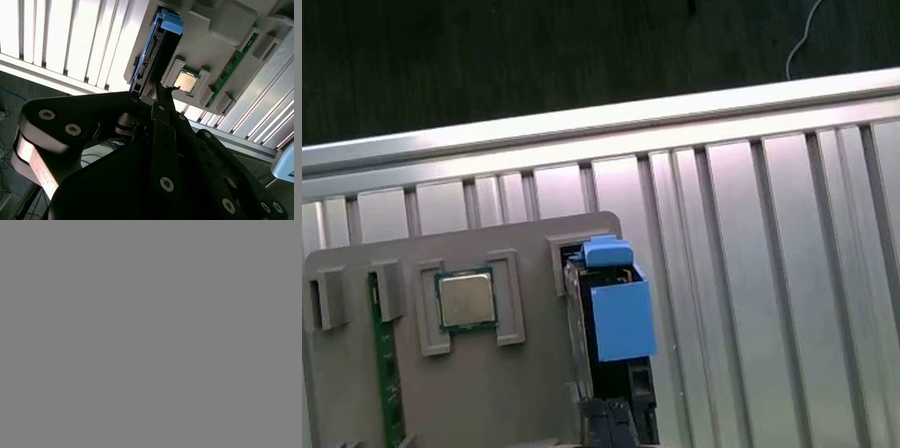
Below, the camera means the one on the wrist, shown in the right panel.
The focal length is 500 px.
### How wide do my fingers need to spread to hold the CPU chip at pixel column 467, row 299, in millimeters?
It measures about 33 millimeters.

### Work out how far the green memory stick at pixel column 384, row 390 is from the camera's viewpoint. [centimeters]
About 29.2 centimeters from the camera.

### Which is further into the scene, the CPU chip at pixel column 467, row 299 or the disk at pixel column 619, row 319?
It's the CPU chip.

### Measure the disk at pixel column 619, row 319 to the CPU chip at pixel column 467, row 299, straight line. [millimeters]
Around 158 millimeters, point to point.

